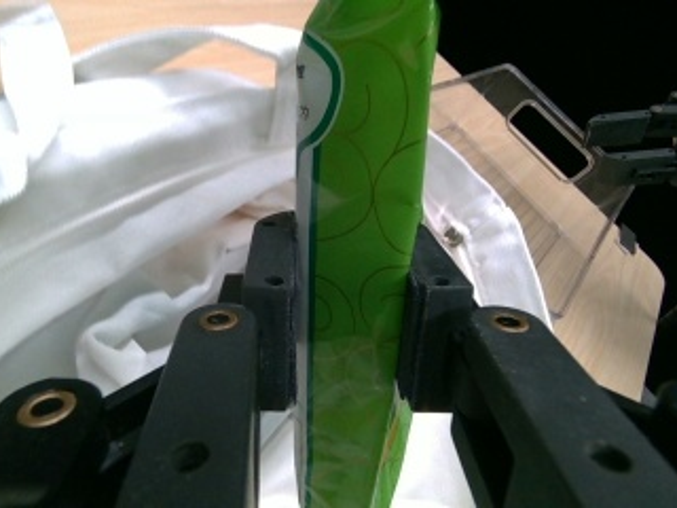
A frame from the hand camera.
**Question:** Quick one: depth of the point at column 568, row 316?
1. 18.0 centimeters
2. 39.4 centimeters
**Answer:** 2

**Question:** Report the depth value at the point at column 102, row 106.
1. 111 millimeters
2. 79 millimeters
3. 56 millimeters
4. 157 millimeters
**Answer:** 4

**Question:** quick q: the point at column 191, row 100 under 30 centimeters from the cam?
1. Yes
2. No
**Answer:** 1

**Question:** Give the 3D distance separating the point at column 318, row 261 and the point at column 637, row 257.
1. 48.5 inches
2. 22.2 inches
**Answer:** 2

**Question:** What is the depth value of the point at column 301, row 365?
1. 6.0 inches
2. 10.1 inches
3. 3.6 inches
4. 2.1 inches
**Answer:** 3

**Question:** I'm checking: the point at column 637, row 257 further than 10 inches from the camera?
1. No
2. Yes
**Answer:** 2

